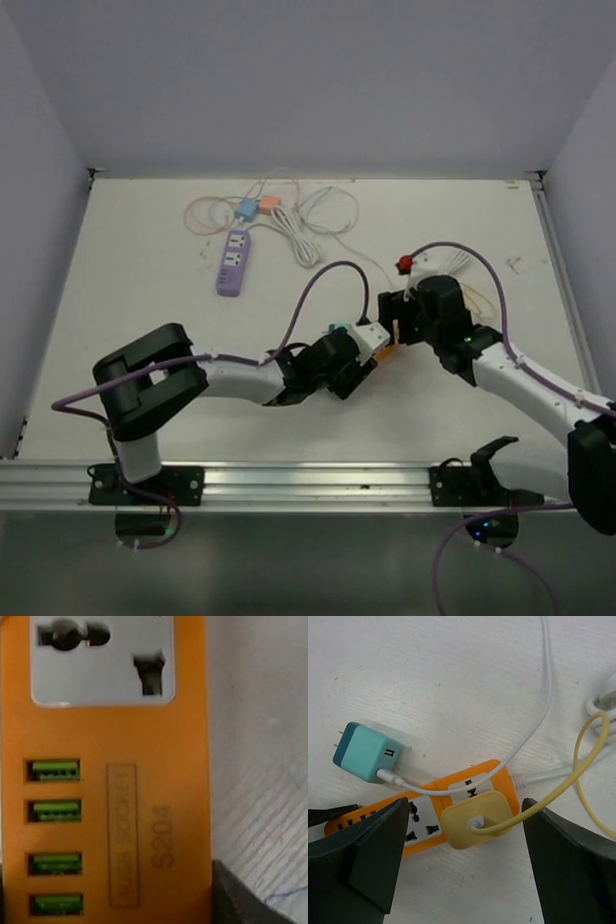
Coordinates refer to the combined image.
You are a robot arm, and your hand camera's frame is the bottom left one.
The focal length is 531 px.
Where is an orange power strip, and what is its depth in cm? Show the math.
Position in the image: (110, 794)
Edges: (2, 735), (207, 732)
Size in pixels = sqrt((207 - 2)^2 + (735 - 732)^2) = 205 px
True size ≈ 4.7 cm
Distance = focal length * true size / size in pixels = 531 * 4.7 / 205 = 12.2 cm
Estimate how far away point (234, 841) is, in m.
0.152
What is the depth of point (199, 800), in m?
0.121
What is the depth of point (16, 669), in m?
0.121
